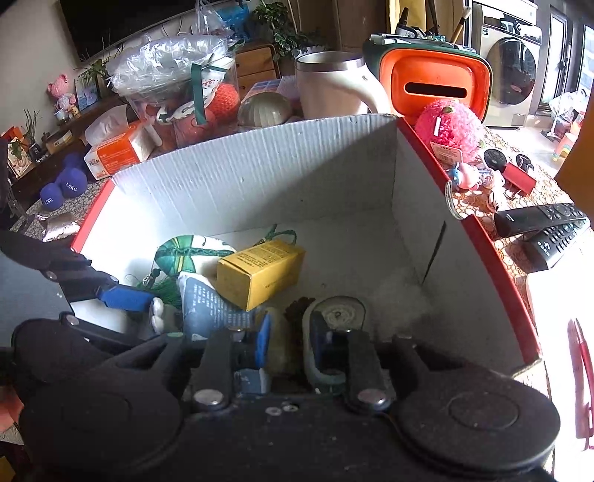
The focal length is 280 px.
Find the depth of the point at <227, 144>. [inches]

8.7 in

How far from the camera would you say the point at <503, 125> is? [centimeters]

127.7 cm

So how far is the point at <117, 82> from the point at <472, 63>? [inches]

20.8 in

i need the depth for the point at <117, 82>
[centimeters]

30.3 cm

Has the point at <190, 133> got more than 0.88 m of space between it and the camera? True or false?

False

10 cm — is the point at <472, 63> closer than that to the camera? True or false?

False

